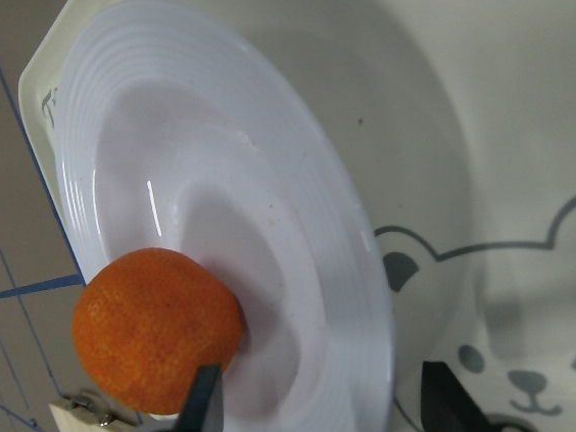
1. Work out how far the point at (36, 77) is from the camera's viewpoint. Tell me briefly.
The z-distance from the camera to the point at (36, 77) is 327 mm.
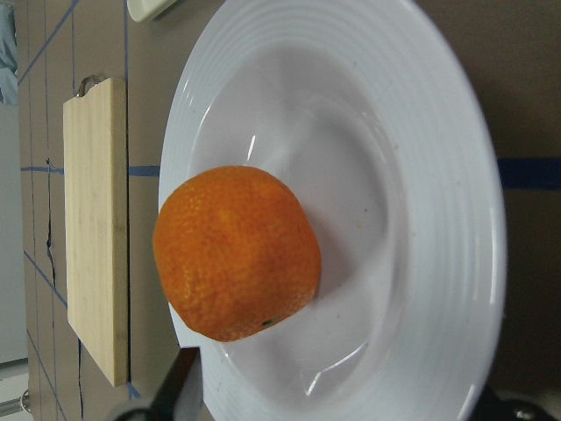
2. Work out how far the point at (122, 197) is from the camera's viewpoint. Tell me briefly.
The z-distance from the camera to the point at (122, 197) is 424 mm.
